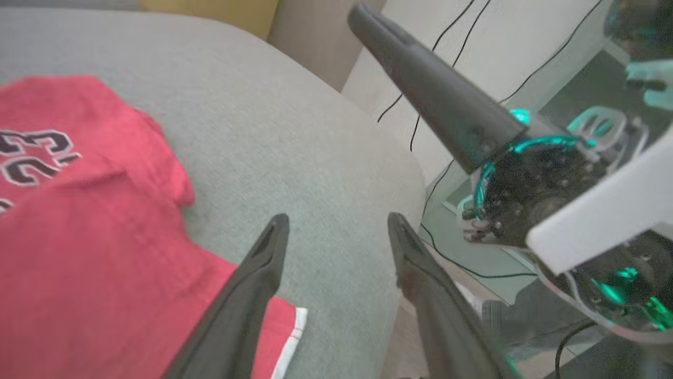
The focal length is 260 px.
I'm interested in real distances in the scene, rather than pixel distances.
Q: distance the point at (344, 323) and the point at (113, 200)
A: Close to 165 millimetres.
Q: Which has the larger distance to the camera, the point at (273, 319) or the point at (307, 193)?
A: The point at (307, 193) is farther.
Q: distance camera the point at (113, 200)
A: The point at (113, 200) sits about 126 millimetres away.
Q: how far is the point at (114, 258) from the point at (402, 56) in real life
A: Looks like 151 millimetres.
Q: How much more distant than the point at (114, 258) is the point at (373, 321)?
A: Around 94 millimetres, I think.
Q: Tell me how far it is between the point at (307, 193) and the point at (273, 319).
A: Just about 127 millimetres.
